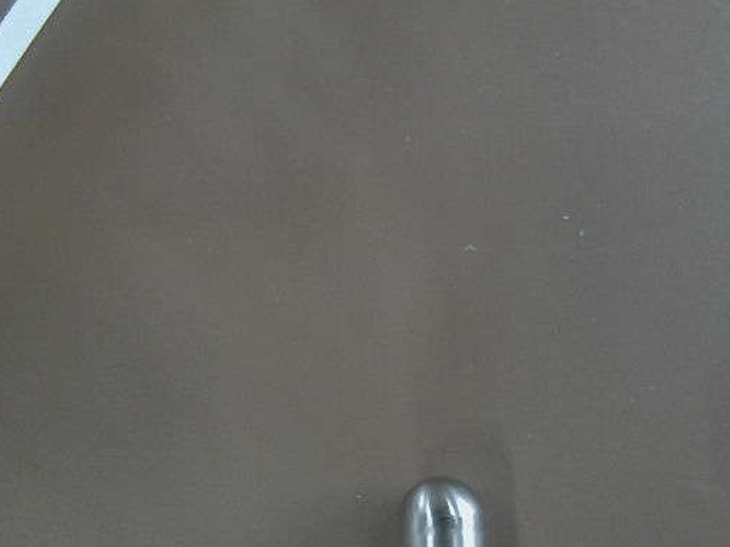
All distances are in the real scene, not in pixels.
How long would a straight line from the point at (619, 295) to the point at (358, 400) be? Answer: Roughly 8.8 cm.
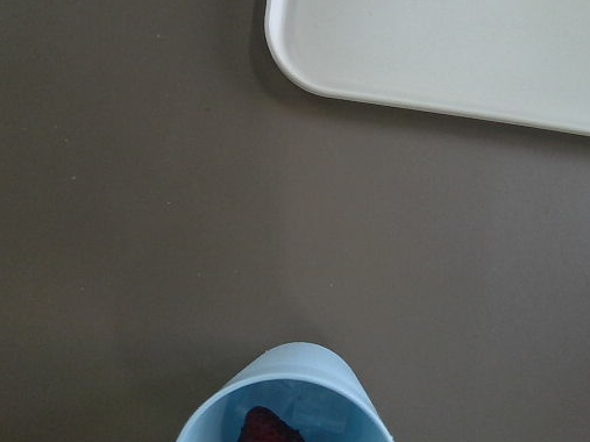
How long would a straight line from the point at (588, 144) to the point at (293, 49) be? Answer: Roughly 17.0 cm.
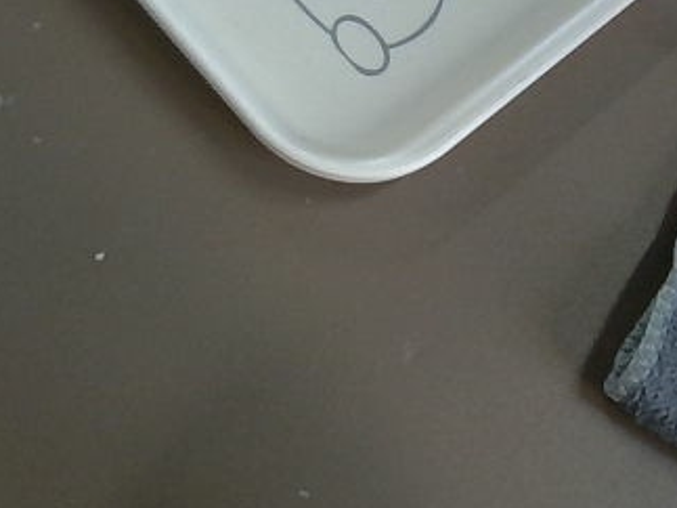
How long would a straight line from the point at (413, 181) to the point at (208, 456) be? Answer: Roughly 8.8 cm.
